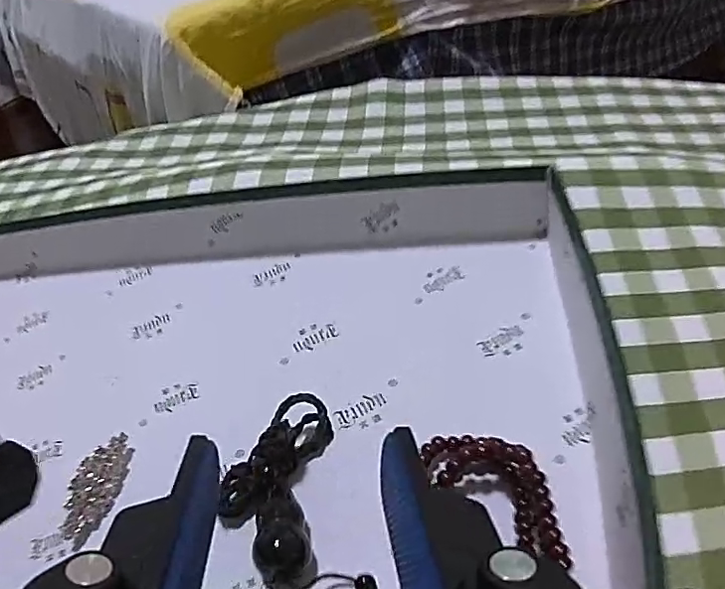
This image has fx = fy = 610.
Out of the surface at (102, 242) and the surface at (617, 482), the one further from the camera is the surface at (102, 242).
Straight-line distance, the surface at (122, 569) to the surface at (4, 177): 454 mm.
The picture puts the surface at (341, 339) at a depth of 237 mm.
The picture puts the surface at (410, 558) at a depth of 90 mm.
